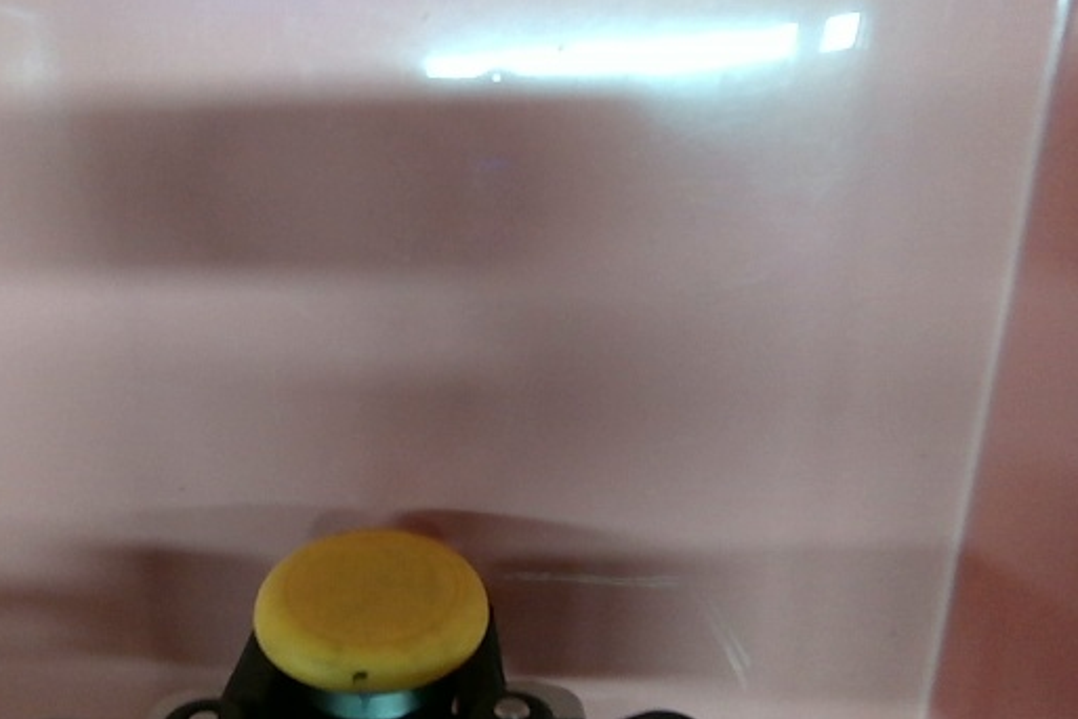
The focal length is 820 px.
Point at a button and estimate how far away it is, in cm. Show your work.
Location: (372, 610)
Edge pixels: (253, 610), (488, 610)
Size in pixels = 488 - 253 = 235 px
True size ~ 4.0 cm
Depth = focal length * true size / size in pixels = 820 * 4.0 / 235 = 14.0 cm
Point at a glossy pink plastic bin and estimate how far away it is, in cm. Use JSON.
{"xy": [427, 228], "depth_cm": 14.6}
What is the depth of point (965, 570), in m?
0.151
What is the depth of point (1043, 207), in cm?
12.9
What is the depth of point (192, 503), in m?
0.168
